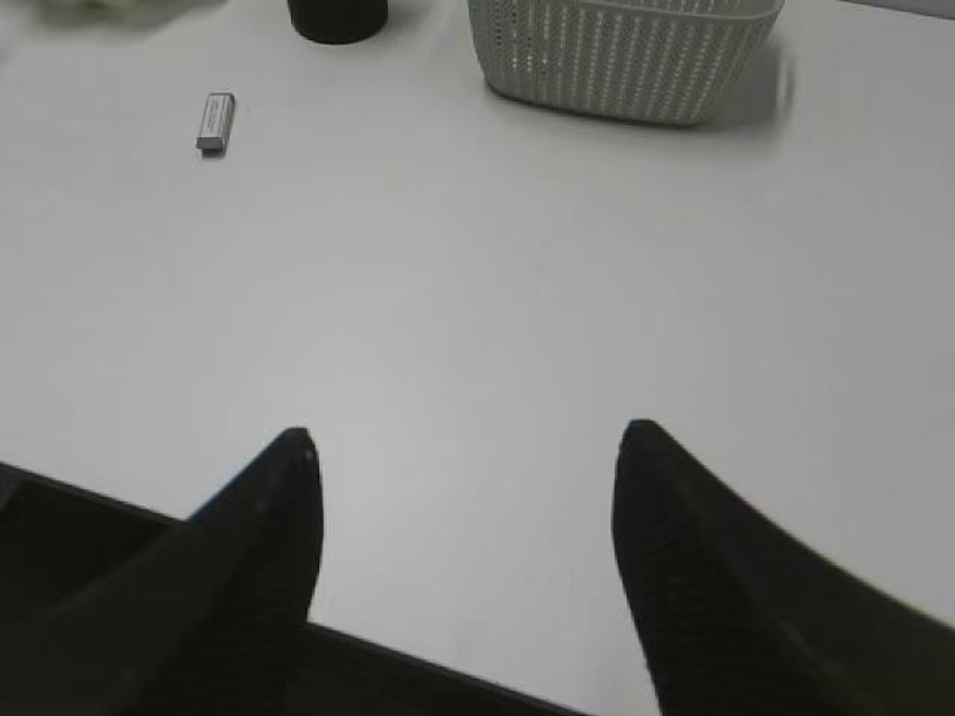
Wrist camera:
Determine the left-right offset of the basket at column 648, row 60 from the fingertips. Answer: 11.8 cm right, roughly.
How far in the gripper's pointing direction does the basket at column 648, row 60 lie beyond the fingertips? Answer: About 39.2 cm, forward only.
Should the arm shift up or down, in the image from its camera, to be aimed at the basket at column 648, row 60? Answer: Direction: up.
